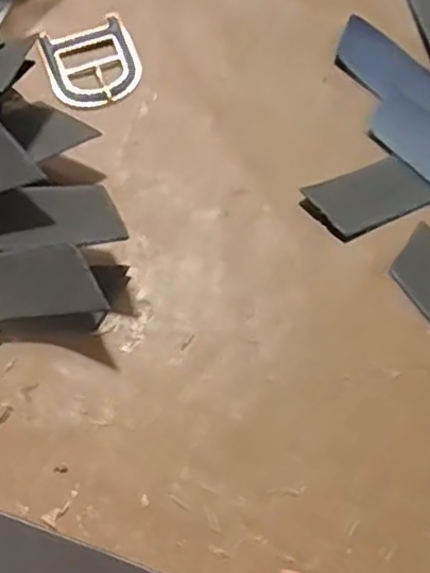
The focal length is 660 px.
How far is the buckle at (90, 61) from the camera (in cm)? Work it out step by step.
Edge pixels: (48, 79), (137, 52)
True size ≈ 5.0 cm
Size in pixels = √((137 − 48)² + (79 − 52)²) = 93 px
Depth = focal length × true size ÷ size in pixels = 660 × 5.0 ÷ 93 = 35.5 cm
